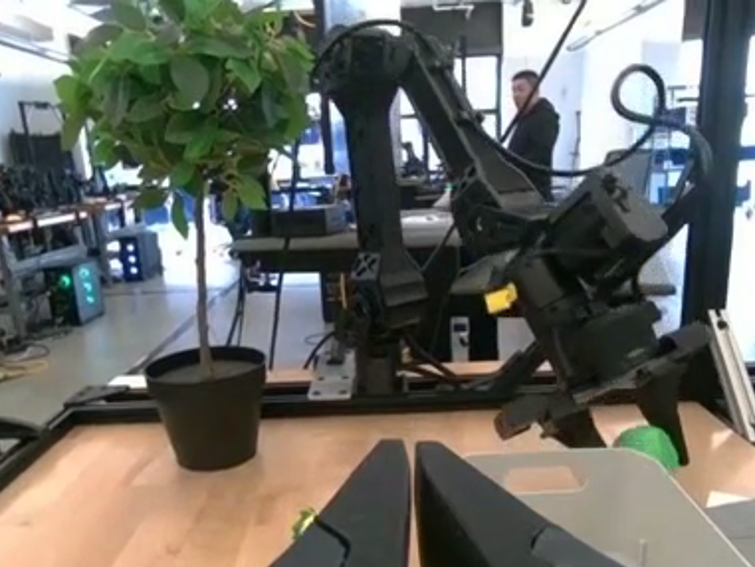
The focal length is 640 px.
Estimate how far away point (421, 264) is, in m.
1.031
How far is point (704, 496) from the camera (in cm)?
53.0
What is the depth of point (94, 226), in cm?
534.8
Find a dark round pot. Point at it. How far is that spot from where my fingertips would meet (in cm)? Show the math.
Where the fingertips would meet: at (415, 475), depth ~ 11.0 cm
Dark round pot: at (207, 407), depth ~ 59.8 cm
Forward = object depth - fingertip depth = 59.8 - 11.0 = 48.8 cm
Right of the fingertips ~ -14.9 cm
Down from the fingertips ~ 2.2 cm
Distance = sqrt(forward**2 + right**2 + down**2) = sqrt(48.8**2 + (-14.9)**2 + 2.2**2) = 51.1 cm
